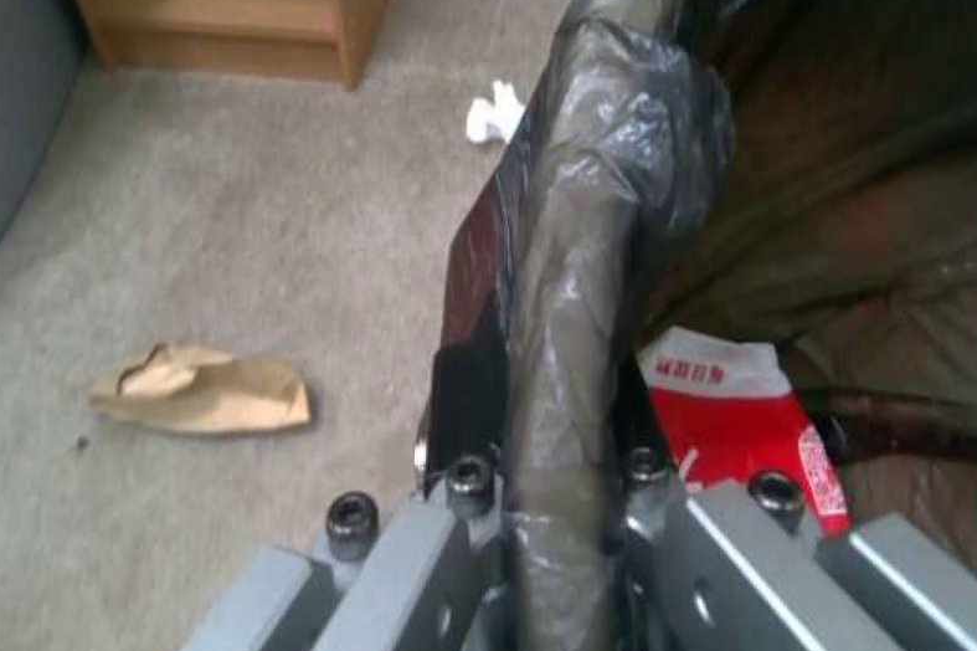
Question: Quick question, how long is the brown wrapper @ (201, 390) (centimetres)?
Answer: 22.2 cm

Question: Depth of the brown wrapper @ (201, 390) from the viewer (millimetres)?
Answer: 599 mm

